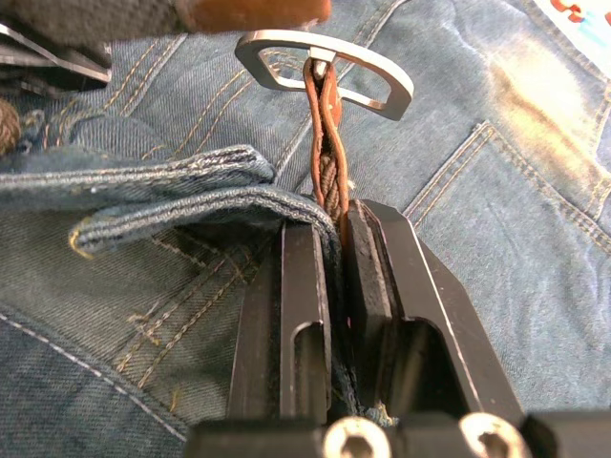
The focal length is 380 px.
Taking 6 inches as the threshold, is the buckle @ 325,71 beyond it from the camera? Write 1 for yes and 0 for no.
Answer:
0
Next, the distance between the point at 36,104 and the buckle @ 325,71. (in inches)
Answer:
The distance is about 4.3 inches.
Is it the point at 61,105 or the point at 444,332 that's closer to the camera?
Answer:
The point at 444,332 sits closer.
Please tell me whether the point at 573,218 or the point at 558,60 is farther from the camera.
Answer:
Probably the point at 558,60.
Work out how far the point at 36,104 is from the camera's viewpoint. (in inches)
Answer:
It's about 5.3 inches away.
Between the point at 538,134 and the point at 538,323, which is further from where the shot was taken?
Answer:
I'd go with the point at 538,134.
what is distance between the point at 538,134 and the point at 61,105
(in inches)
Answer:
10.7 inches
